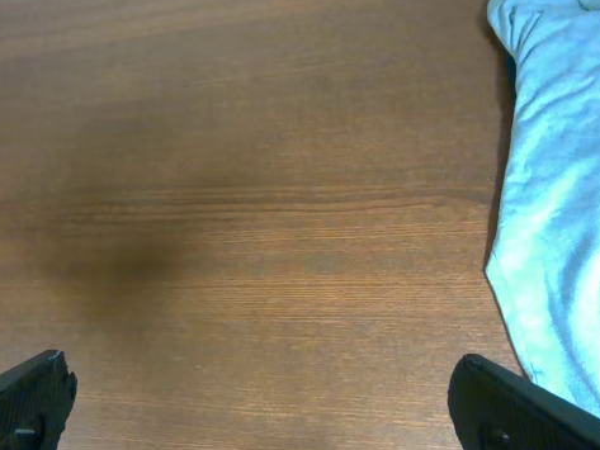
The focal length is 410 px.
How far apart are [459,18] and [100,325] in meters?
0.499

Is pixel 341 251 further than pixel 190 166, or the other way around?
pixel 190 166

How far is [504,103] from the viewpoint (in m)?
0.423

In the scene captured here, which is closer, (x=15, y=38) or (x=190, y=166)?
(x=190, y=166)

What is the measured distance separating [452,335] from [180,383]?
0.751ft

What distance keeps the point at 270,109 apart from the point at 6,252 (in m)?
0.326

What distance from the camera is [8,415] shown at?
6.8cm

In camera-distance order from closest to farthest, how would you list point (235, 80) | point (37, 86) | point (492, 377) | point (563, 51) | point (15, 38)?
point (492, 377) < point (563, 51) < point (235, 80) < point (37, 86) < point (15, 38)

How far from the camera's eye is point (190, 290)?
377 mm

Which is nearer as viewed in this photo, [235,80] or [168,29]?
[235,80]

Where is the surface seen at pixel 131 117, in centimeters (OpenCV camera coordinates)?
(-20.0, -12.8, 46.9)

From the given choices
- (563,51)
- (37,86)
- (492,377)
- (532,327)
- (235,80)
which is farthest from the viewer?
(37,86)

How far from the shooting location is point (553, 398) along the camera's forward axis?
0.075m

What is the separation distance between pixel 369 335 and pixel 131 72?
41.8 cm

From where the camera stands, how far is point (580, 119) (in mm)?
375

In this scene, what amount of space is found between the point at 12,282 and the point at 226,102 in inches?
11.82

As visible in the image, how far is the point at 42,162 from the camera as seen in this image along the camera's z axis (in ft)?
1.500

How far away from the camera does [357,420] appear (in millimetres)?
324

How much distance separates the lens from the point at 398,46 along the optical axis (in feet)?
1.531

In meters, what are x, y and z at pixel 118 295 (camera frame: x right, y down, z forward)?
(-0.175, 0.069, 0.382)

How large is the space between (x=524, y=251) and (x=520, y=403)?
31.4 cm

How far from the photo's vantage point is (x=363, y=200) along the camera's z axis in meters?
0.396

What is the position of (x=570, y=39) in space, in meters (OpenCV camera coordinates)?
(0.251, -0.173, 0.407)
